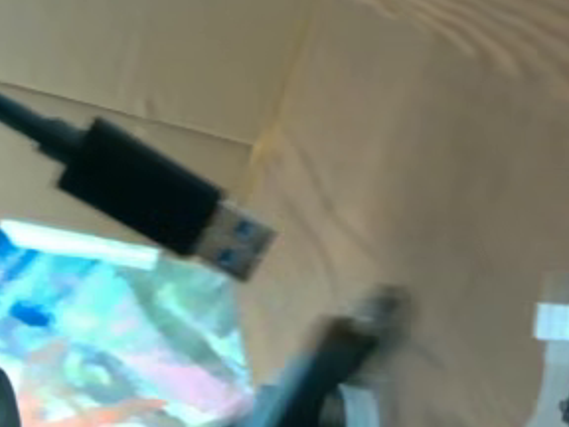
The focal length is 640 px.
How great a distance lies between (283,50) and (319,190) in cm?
28.7

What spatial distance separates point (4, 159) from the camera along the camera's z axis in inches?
35.01

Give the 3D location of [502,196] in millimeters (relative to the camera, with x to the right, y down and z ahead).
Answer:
(135, -11, 397)

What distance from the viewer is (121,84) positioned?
0.873 m

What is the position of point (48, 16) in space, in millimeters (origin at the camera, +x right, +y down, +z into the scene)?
(-306, -255, 815)

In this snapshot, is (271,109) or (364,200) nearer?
(364,200)

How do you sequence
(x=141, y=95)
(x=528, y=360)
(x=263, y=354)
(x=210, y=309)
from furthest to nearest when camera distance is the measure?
(x=210, y=309), (x=141, y=95), (x=263, y=354), (x=528, y=360)

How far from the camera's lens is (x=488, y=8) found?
17.89 inches

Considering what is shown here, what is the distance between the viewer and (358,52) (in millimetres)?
672

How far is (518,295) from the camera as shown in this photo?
0.366 meters

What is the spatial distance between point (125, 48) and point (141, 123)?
0.355ft

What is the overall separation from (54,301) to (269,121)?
442 mm

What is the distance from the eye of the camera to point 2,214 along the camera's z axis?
925 mm

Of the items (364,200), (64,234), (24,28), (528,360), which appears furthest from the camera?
(64,234)

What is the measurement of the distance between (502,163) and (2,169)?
0.726 metres

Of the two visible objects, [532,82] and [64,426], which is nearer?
[532,82]

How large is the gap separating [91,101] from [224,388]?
55.7cm

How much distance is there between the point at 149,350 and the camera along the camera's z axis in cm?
108.4

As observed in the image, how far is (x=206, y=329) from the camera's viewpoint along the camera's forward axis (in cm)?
108.3

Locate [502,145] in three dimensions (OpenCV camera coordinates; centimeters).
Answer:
(13.9, -4.4, 40.7)

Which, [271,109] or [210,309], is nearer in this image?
[271,109]

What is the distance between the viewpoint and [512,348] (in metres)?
0.361

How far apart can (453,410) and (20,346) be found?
83.1 centimetres
